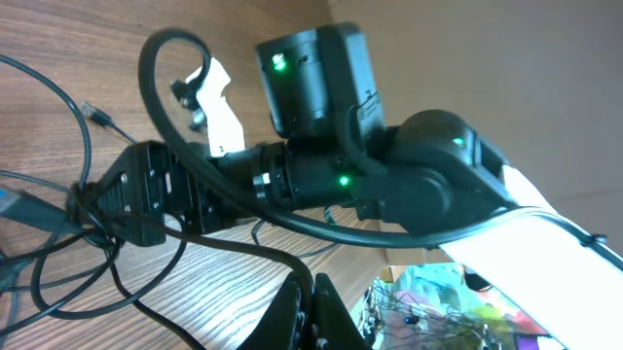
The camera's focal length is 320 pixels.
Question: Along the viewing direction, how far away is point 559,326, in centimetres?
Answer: 20.5 centimetres

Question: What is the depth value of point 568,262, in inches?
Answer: 7.4 inches

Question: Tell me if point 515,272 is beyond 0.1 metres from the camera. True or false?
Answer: True

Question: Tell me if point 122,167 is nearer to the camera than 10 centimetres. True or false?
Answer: False

